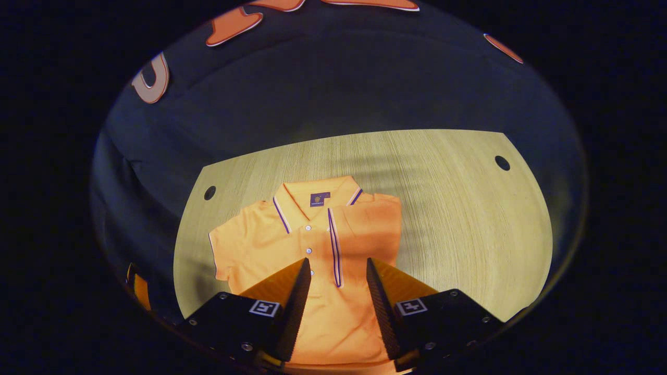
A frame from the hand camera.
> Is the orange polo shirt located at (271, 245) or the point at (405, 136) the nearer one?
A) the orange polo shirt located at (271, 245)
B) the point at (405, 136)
A
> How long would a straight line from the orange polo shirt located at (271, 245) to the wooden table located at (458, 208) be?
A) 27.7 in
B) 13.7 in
B
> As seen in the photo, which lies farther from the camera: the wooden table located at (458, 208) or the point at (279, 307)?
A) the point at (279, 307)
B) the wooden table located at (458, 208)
B
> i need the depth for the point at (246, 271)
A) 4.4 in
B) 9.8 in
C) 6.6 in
B
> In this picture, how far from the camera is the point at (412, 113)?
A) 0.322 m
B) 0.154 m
A
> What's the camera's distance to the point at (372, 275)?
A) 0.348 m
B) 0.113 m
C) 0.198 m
B
